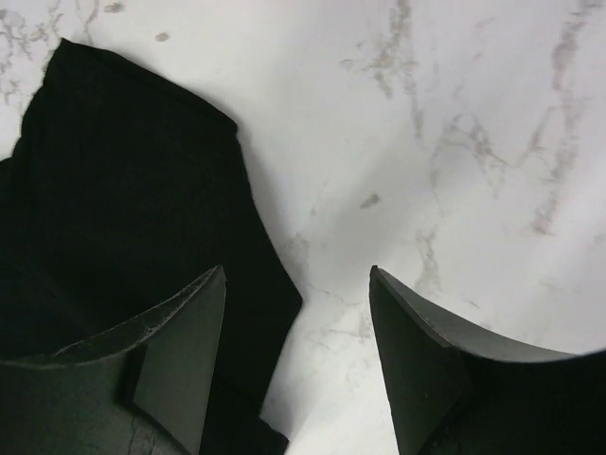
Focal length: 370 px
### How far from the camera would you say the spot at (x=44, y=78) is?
About 7.4 in.

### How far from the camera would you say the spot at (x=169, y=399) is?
About 3.4 in.

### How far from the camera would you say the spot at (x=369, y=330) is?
About 9.1 in.

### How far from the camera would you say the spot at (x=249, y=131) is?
About 8.0 in.

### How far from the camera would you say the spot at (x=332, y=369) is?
About 9.3 in.

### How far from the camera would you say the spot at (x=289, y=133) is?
About 8.1 in.

